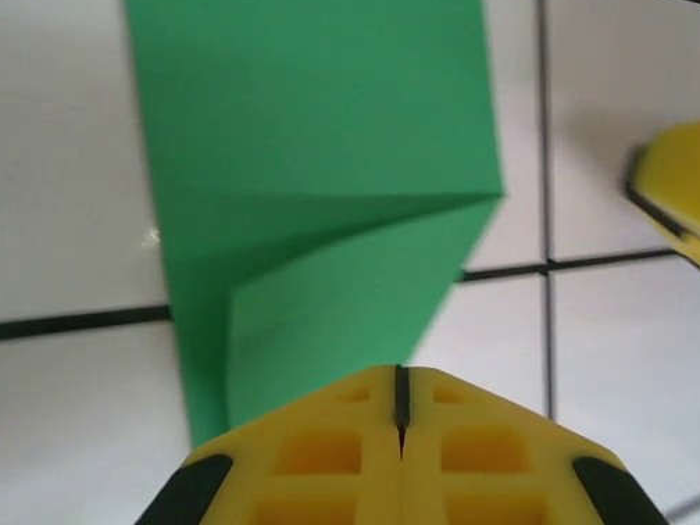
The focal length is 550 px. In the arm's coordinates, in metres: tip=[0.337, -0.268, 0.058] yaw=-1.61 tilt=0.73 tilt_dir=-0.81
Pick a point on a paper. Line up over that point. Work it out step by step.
Paper: pixel (314, 109)
Where the gripper would land: (299, 341)
Offset right in the image ≈ 0.004 m
Offset up in the image ≈ 0.057 m
Image right, in the arm's axes = (cos(yaw), sin(yaw)) = (cos(-1.61), sin(-1.61)) = (-0.039, -0.999)
Image up, in the arm's axes = (-sin(yaw), cos(yaw)) = (0.999, -0.039)
Move = offset right × image right + offset up × image up = 0.004 × (-0.039, -0.999) + 0.057 × (0.999, -0.039) = (0.057, -0.006) m
Goal = tip + move = (0.337, -0.268) + (0.057, -0.006) = (0.394, -0.274) m
Distance to move = √(0.057² + (-0.006)²) = 0.057 m
Lined up before moving (within 0.02 m)? 0.057 ≥ 0.02, so no
